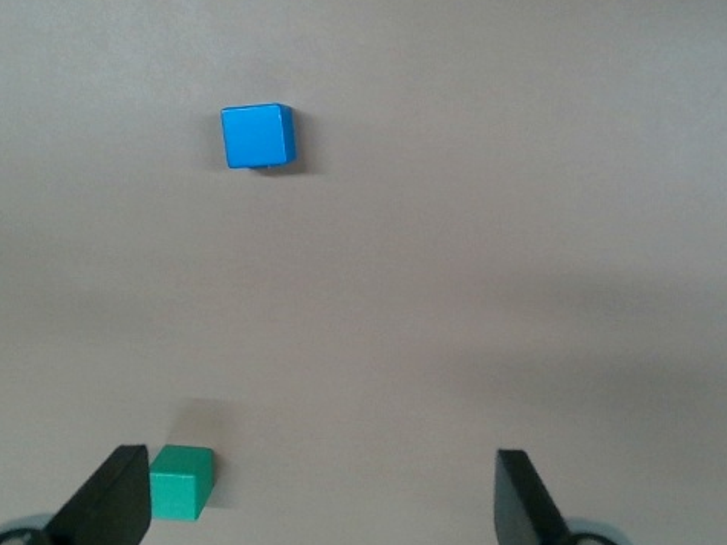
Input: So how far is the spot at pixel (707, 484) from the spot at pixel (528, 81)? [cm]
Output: Roughly 42.7 cm in a straight line.
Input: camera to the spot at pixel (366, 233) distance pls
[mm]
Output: Around 541 mm.
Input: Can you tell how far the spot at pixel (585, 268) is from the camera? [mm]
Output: Close to 537 mm.
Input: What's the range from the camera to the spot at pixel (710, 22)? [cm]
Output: Looks like 48.3 cm.
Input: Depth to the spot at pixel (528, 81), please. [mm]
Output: 502 mm or so.
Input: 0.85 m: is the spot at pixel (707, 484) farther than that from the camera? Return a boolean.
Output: False
